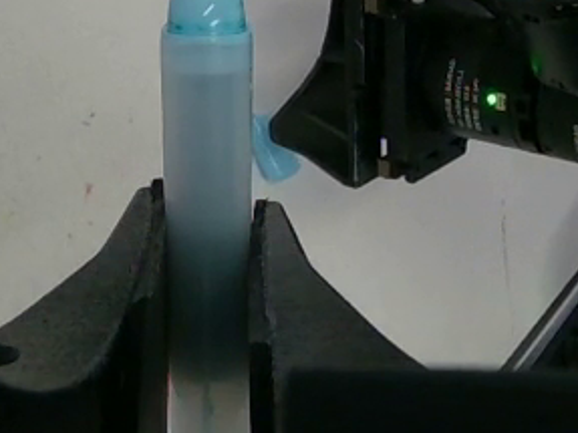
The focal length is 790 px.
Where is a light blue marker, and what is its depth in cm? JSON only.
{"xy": [204, 35], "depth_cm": 11.6}
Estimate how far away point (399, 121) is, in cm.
34.9
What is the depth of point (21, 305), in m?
0.38
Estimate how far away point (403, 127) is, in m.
0.35
